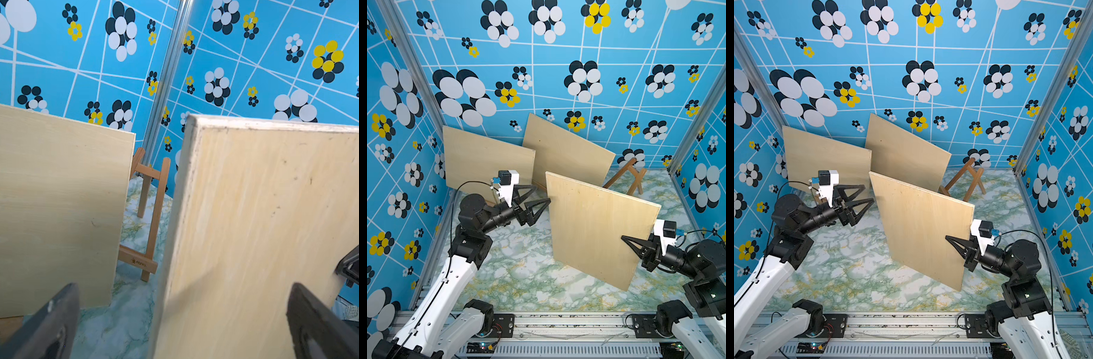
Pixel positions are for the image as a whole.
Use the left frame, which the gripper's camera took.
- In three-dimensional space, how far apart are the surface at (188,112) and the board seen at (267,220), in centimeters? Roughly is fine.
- I'd say 78 centimetres.
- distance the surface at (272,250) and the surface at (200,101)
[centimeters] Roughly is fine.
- Close to 75 centimetres.
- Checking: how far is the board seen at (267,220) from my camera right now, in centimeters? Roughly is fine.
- Around 14 centimetres.
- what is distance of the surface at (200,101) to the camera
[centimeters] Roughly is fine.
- Roughly 84 centimetres from the viewpoint.
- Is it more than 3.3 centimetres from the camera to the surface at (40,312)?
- Yes.
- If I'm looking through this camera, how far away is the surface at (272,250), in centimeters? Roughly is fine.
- The depth is 16 centimetres.
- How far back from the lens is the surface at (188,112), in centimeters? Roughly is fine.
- Maybe 88 centimetres.
